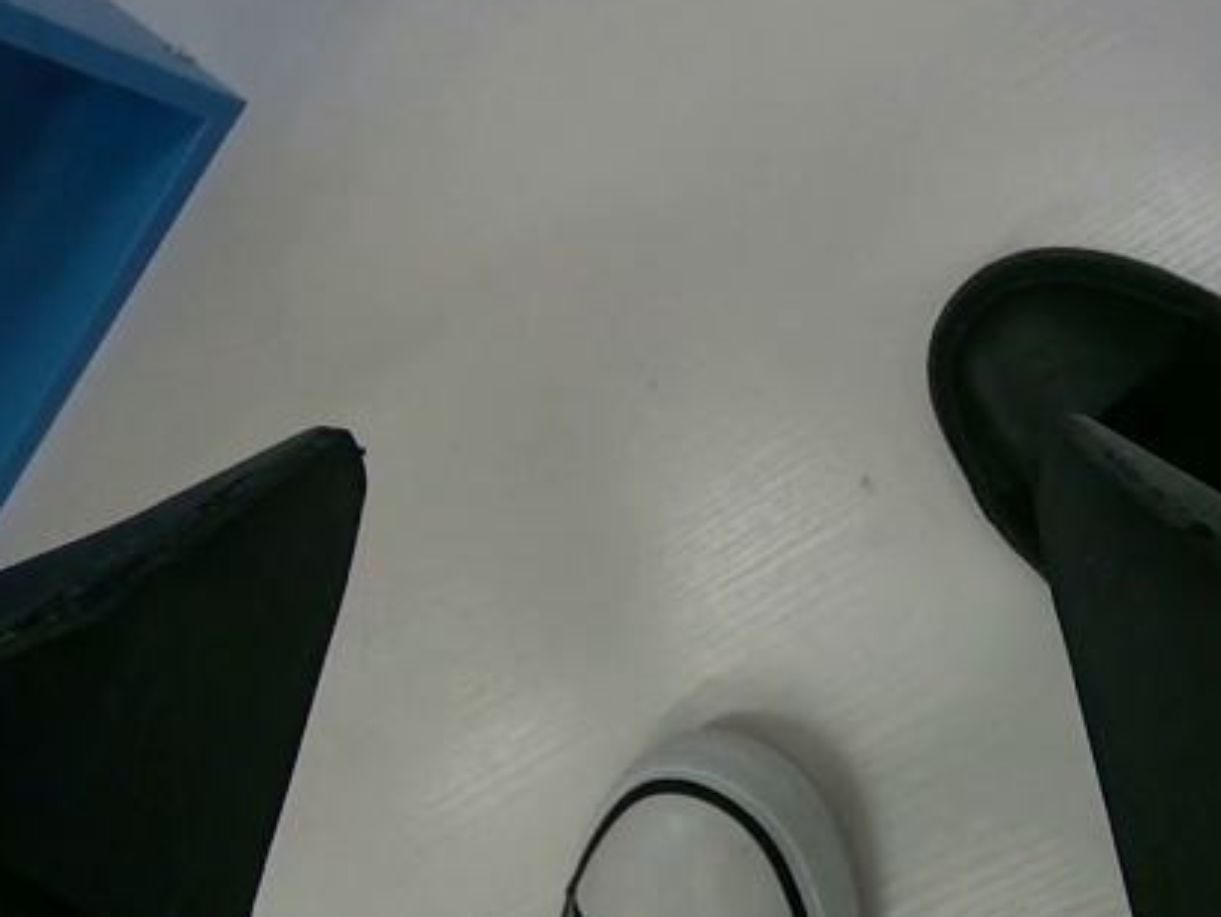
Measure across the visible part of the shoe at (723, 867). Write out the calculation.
True span ≈ 7.5 cm
Opposite edges: (579, 867), (850, 867)
Apparent span = 850 - 579 = 271 px
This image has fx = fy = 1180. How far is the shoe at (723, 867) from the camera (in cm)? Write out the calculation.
Depth = focal length × true span / apparent span = 1180 × 7.5 / 271 = 32.7 cm
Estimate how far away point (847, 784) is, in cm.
34.1
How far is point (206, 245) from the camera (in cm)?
44.2
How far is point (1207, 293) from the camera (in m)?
0.305
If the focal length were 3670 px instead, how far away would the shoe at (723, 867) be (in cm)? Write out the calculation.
Depth = focal length × true span / apparent span = 3670 × 7.5 / 271 = 101.6 cm
